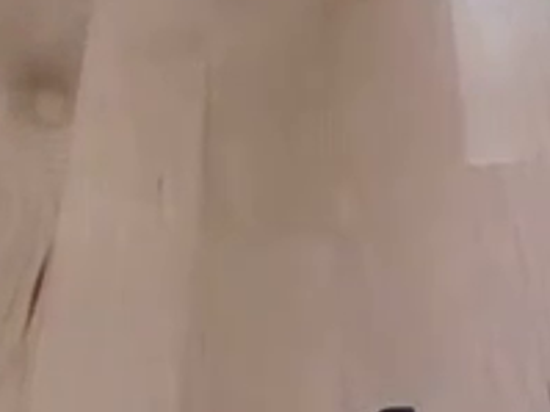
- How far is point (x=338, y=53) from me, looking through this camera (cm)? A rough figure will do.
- About 35 centimetres
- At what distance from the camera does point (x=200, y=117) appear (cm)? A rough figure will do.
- About 35 centimetres
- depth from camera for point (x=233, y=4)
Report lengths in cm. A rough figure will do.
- About 38 centimetres
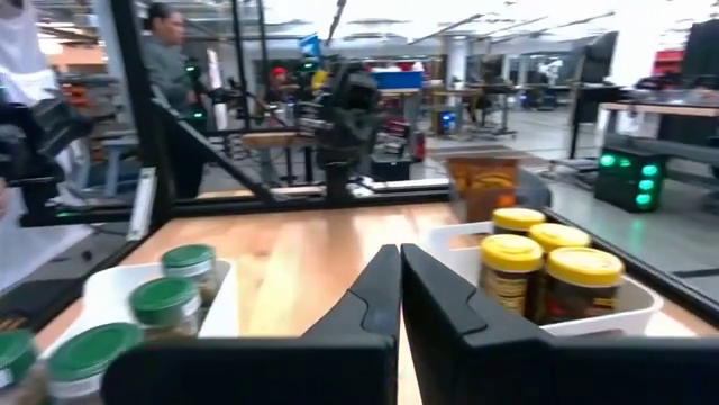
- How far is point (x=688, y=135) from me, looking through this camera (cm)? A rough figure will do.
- About 313 centimetres
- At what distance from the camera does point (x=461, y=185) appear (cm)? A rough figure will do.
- About 64 centimetres
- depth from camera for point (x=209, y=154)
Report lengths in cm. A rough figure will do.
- About 76 centimetres
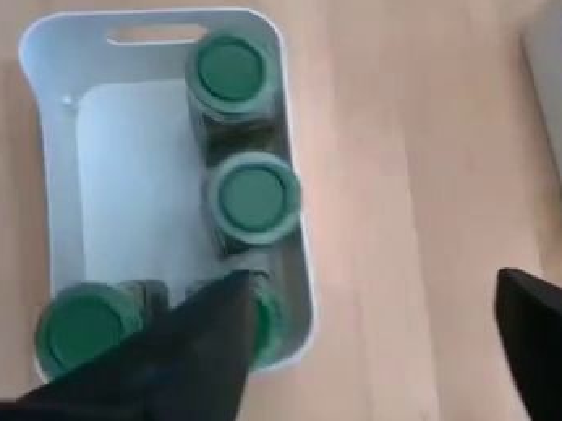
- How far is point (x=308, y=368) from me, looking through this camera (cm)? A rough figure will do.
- About 35 centimetres
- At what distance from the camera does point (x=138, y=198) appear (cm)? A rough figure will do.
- About 35 centimetres
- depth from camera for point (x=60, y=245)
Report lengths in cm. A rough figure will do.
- About 31 centimetres
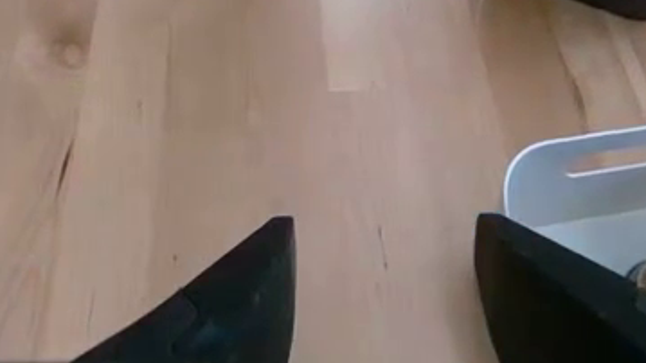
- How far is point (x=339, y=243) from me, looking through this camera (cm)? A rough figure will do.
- About 29 centimetres
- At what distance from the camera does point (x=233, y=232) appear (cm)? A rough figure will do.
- About 30 centimetres
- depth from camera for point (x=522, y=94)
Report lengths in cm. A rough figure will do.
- About 34 centimetres
